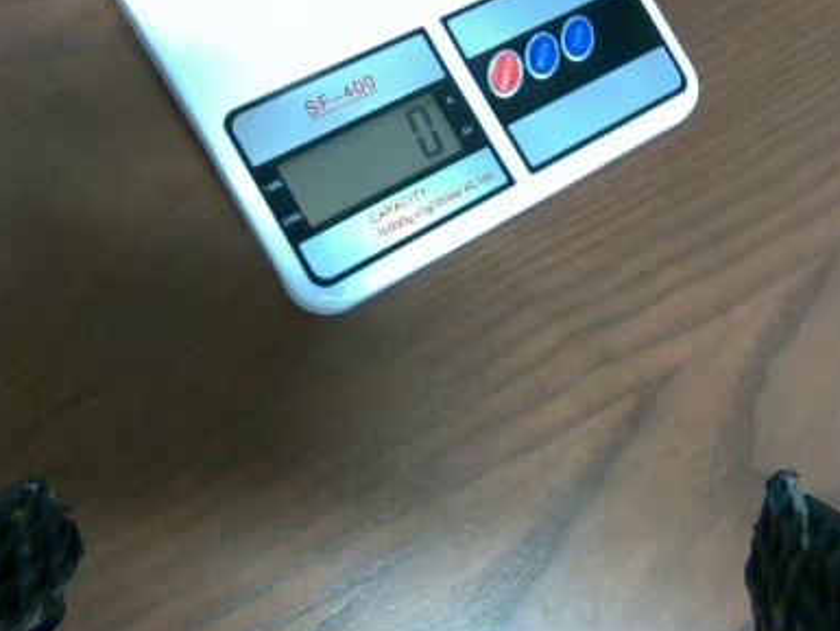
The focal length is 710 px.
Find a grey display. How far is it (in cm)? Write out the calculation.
Location: (404, 140)
Edge pixels: (294, 197), (446, 120)
Apparent size = √((446 - 294)² + (197 - 120)²) = 170 px
Physical size ≈ 5.0 cm
Distance from the camera = focal length × physical size / apparent size = 710 × 5.0 / 170 = 20.9 cm
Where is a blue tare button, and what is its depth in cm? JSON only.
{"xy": [579, 36], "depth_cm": 22.5}
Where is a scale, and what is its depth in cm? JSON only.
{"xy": [409, 40], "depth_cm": 21.1}
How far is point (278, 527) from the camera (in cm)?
18.8
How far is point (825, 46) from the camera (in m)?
0.266
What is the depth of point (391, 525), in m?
0.193
